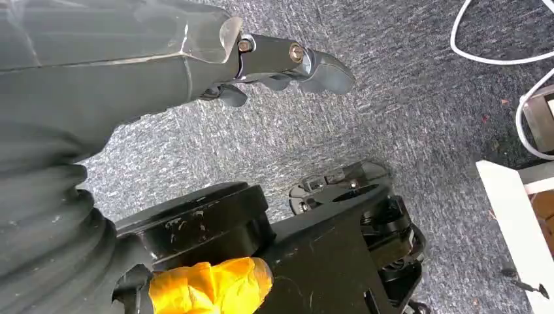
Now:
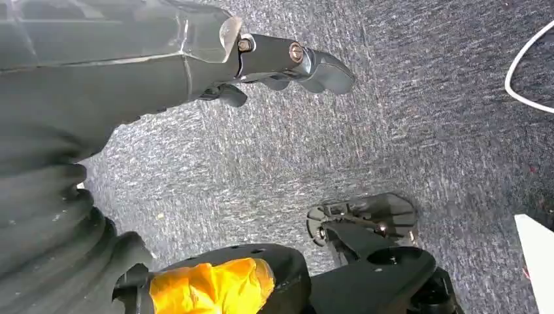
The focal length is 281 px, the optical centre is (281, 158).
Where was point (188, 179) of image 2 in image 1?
[169, 180]
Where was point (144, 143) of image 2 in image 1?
[119, 151]
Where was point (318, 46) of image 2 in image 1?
[278, 31]
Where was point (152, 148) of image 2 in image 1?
[128, 154]
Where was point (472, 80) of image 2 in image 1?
[422, 44]
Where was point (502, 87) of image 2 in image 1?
[449, 47]
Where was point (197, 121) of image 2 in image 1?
[171, 120]
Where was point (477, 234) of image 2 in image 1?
[446, 186]
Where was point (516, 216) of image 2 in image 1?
[477, 163]
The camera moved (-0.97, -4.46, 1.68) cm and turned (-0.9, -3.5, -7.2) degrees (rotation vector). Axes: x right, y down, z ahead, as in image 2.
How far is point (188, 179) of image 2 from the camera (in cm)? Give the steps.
Same point in image 1: (169, 180)
Lens distortion: small
Without the rotation = (169, 180) rotated by (0.9, 3.5, 7.2) degrees = (187, 162)
Shift in y = 162 - 179 = -17 px
Pixels from centre = 162 - 158 = 4 px
Depth = (focal length * move down - pixels from centre * move ahead) / shift = (281 * (-4.46) - 4 * 1.68) / (-17) = (-1253.26 - 6.72) / (-17) = -1259.98 / (-17) = 74.1 cm
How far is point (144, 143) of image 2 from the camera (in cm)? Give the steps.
Same point in image 1: (119, 151)
Lens distortion: small
Without the rotation = (119, 151) rotated by (0.9, 3.5, 7.2) degrees = (143, 128)
Shift in y = 128 - 143 = -15 px
Pixels from centre = 128 - 158 = -30 px
Depth = (focal length * move down - pixels from centre * move ahead) / shift = (281 * (-4.46) - (-30) * 1.68) / (-15) = (-1253.26 - (-50.4)) / (-15) = -1202.86 / (-15) = 80.2 cm
